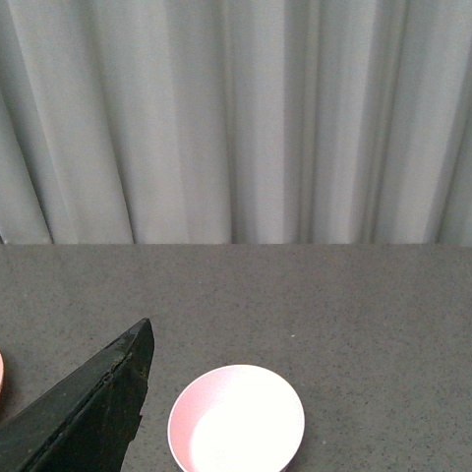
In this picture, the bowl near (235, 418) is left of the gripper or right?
To bring the tool in line with the bowl near (235, 418), nudge it left.
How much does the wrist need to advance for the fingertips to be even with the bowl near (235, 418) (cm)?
Depth-wise, along the approach, the bowl near (235, 418) lies in front of the fingers by 17.8 cm.
